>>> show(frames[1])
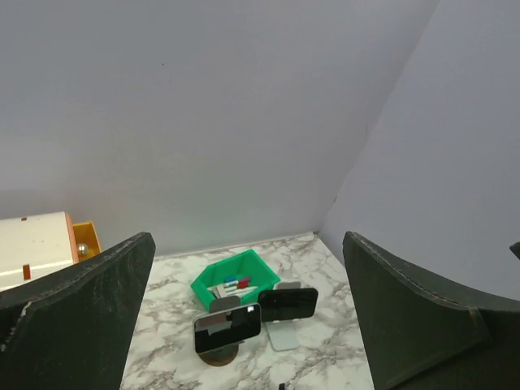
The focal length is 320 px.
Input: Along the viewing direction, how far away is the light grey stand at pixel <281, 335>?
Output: Approx. 75 cm.
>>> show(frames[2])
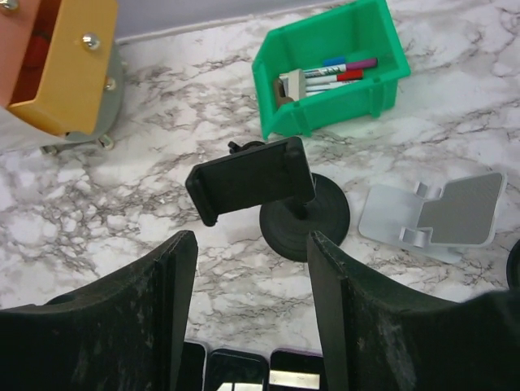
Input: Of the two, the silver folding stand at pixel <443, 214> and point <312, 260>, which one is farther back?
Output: The silver folding stand at pixel <443, 214>.
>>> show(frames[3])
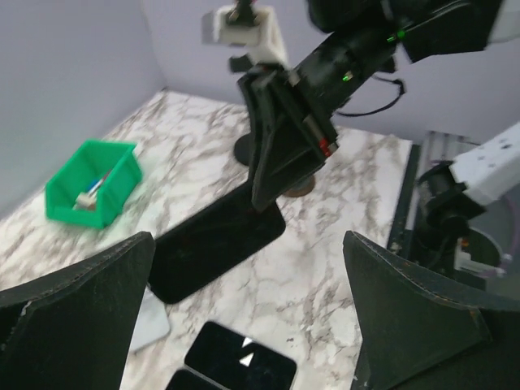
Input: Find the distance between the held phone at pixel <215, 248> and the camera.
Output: Approx. 31 cm.
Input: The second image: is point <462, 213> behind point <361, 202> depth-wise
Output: Nope.
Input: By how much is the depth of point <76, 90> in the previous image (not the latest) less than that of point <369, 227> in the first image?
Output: 58 cm.
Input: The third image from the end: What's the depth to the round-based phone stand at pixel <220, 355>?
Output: Approx. 67 cm.
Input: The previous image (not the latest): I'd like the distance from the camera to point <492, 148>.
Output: Approx. 36 cm.
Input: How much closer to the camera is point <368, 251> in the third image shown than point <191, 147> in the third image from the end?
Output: 57 cm.
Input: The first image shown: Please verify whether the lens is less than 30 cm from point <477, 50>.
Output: Nope.
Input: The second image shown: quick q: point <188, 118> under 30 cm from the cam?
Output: Nope.
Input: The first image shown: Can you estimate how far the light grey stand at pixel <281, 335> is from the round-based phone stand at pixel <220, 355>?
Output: Approx. 16 cm.
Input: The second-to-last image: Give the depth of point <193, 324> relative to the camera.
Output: Approx. 41 cm.
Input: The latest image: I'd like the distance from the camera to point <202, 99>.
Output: Approx. 90 cm.
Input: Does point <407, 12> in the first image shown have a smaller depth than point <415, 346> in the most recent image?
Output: Nope.
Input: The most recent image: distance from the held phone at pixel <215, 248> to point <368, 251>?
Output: Approx. 22 cm.
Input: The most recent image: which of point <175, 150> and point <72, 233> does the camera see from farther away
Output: Point <175, 150>.
